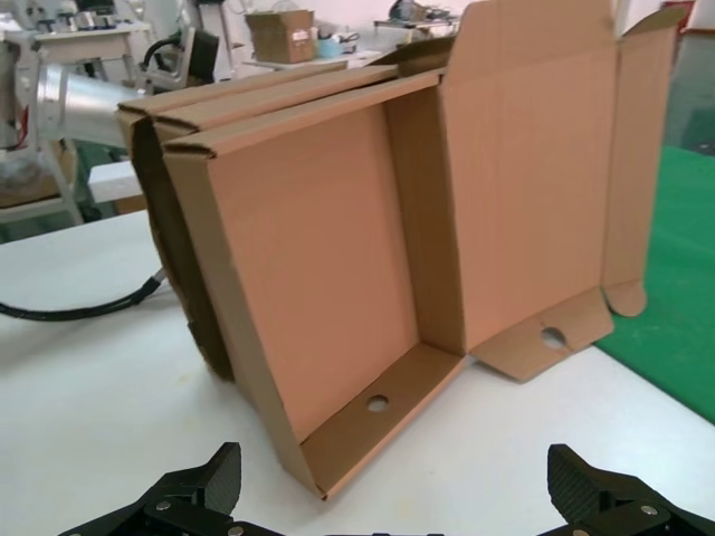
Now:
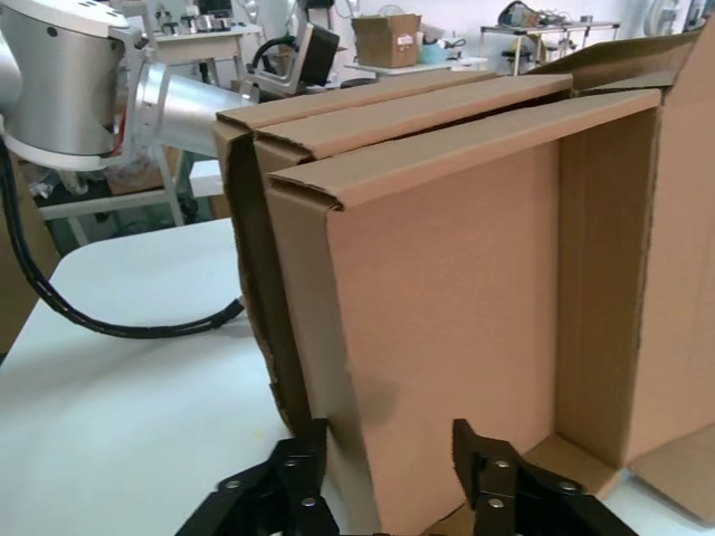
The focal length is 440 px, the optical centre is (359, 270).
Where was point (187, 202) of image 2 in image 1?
[87, 211]
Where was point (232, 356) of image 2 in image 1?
[154, 325]
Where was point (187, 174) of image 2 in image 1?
[85, 181]
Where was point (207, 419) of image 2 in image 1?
[136, 374]
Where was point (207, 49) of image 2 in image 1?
[92, 48]
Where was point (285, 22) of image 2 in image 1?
[176, 19]
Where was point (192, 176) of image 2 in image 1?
[92, 182]
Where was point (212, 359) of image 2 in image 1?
[135, 328]
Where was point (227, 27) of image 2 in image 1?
[111, 24]
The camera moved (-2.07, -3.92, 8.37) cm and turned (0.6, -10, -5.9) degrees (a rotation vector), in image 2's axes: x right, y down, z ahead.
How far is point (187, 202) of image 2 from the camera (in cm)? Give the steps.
In image 1: (87, 211)
Lens distortion: small
With the camera's turn undone = (87, 211) rotated by (-0.6, 10, 5.9) degrees = (190, 199)
Disparity in x = 190 − 187 = 3 px, too small to triangulate
Depth by eye ≈ 205.1 cm
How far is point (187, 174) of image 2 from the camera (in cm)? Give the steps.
In image 1: (85, 181)
Lens distortion: small
With the camera's turn undone = (85, 181) rotated by (-0.6, 10, 5.9) degrees = (191, 171)
Disparity in x = 191 − 187 = 4 px, too small to triangulate
Depth by eye ≈ 209.0 cm
